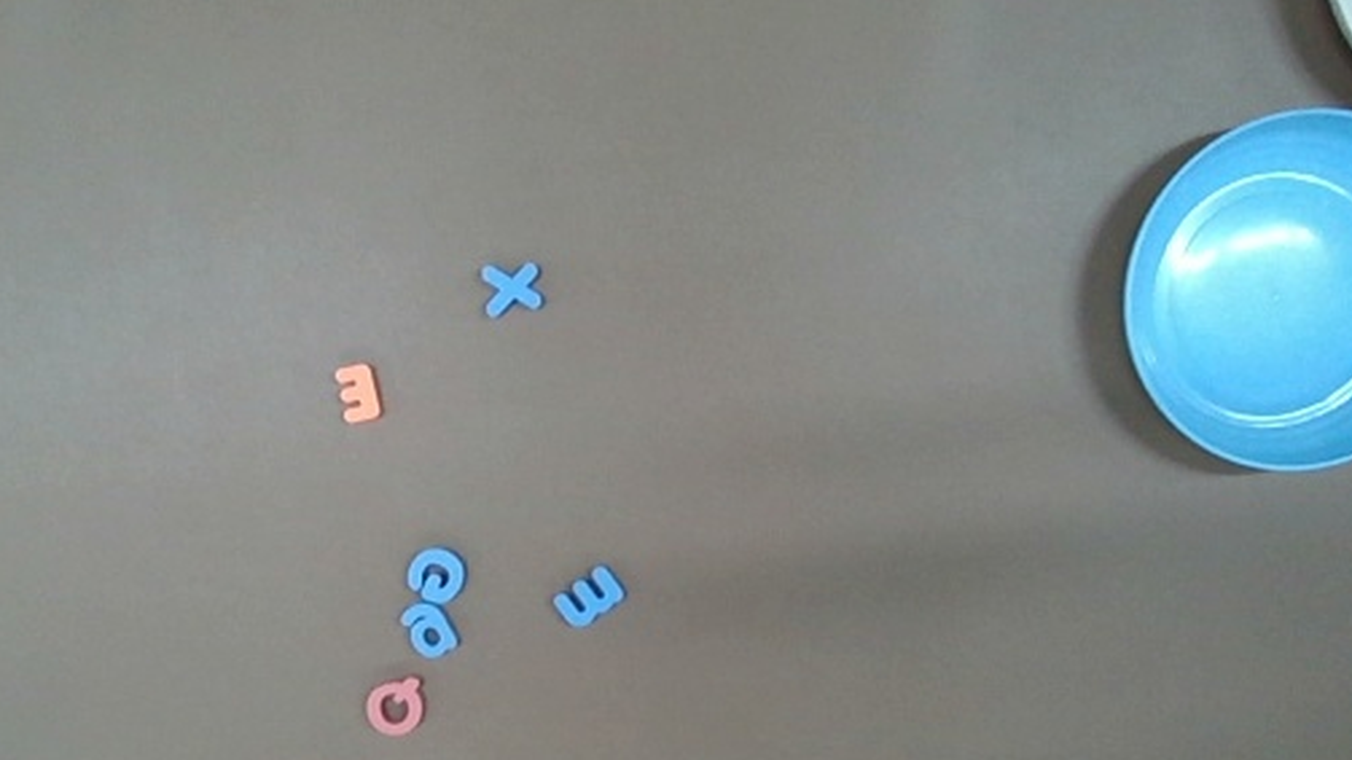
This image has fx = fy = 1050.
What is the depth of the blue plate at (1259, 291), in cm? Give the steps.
True size ≈ 19.2 cm
Edge pixels: (1257, 122), (1257, 468)
Size in the image = 468 − 122 = 346 px
Distance from the camera = focal length × true size ÷ size in the image = 1050 × 19.2 ÷ 346 = 58.3 cm
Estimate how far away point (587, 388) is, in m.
0.607
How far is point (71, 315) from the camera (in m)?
0.605
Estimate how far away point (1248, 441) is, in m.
0.593
